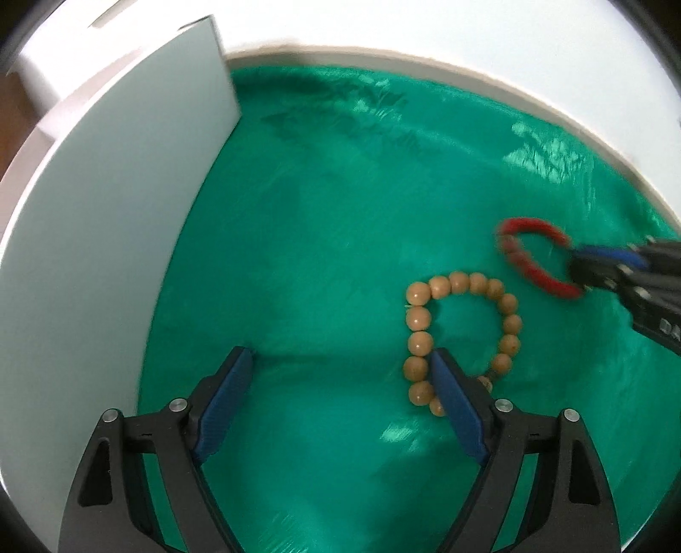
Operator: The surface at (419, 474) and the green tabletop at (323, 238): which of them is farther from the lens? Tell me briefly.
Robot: Probably the green tabletop at (323, 238).
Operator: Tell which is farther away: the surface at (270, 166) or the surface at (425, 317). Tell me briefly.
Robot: The surface at (270, 166) lies farther out.
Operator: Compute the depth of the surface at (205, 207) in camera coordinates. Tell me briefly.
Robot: Looks like 144 mm.
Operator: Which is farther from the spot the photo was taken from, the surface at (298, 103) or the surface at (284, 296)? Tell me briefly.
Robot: My answer is the surface at (298, 103).
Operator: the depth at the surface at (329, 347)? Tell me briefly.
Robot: Roughly 116 mm from the viewpoint.
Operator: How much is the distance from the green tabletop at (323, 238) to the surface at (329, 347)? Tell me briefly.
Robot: 56 mm
